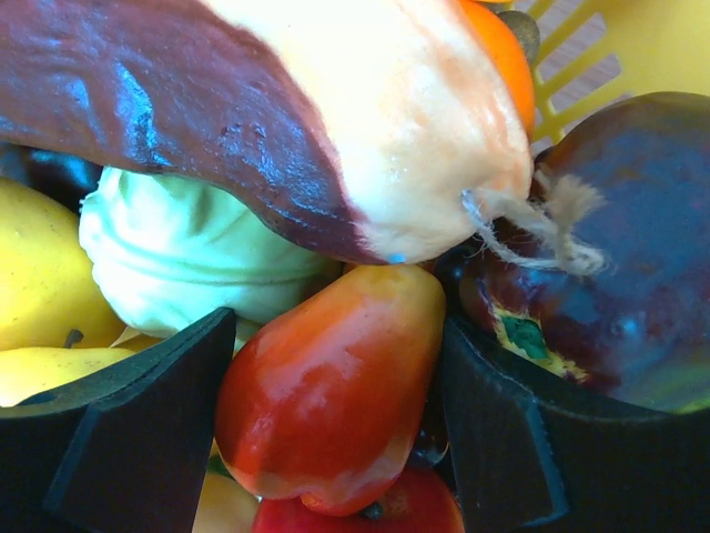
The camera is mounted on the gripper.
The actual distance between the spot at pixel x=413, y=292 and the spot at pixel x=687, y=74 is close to 101 millimetres.
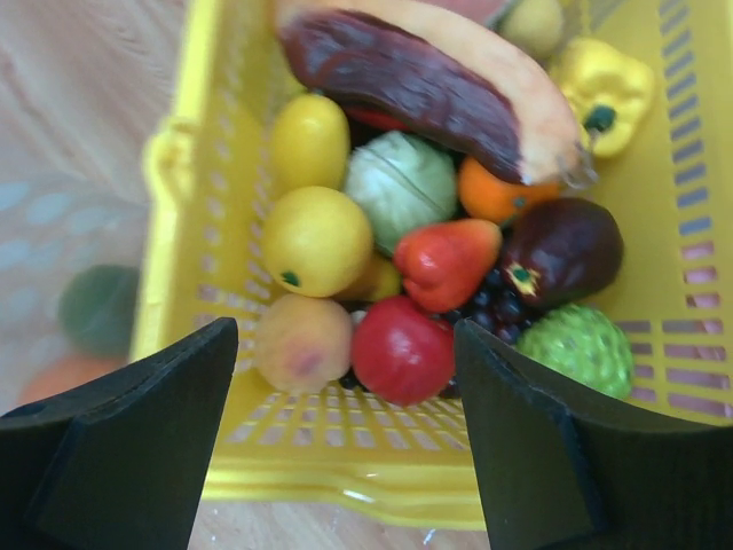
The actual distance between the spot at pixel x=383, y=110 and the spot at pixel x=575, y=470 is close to 313 millimetres.
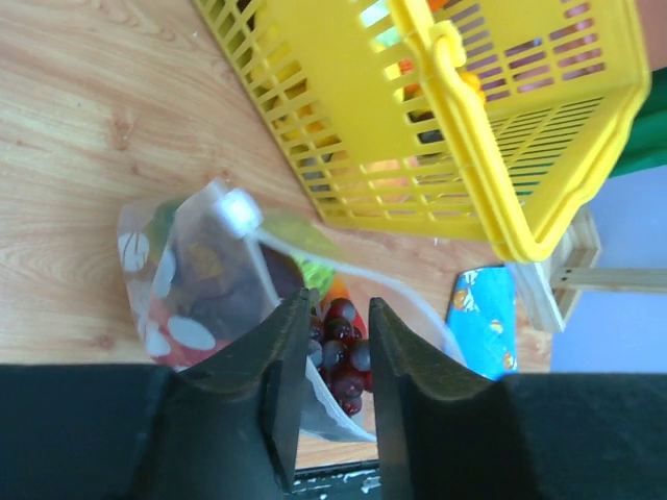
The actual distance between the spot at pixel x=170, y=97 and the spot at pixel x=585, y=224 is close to 766 millimetres.
